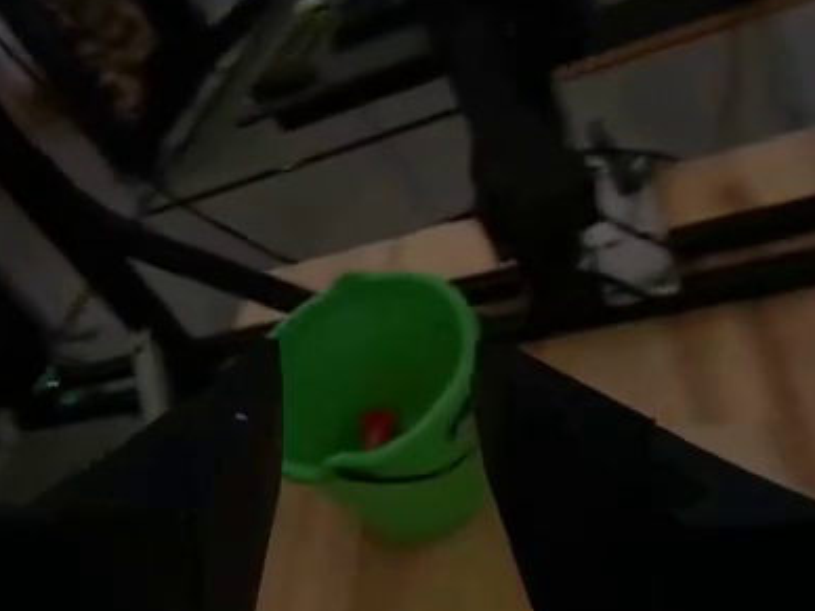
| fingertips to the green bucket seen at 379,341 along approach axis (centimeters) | 36.8 |
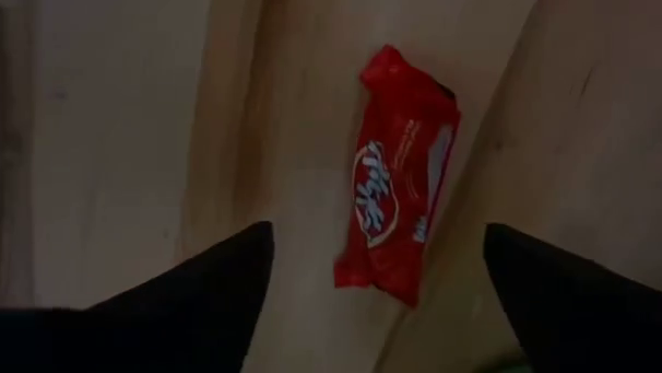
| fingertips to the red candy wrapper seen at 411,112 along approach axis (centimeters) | 0.9 |
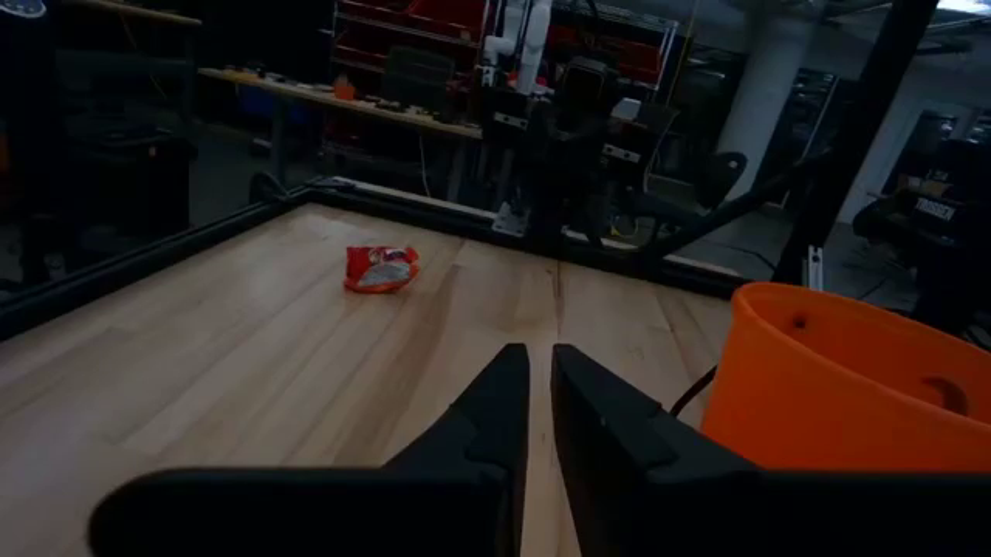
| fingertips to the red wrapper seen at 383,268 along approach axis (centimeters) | 40.5 |
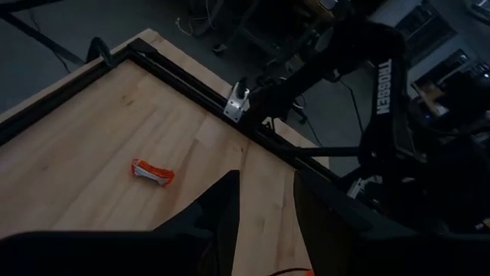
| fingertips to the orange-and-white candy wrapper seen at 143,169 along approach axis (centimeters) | 32.6 |
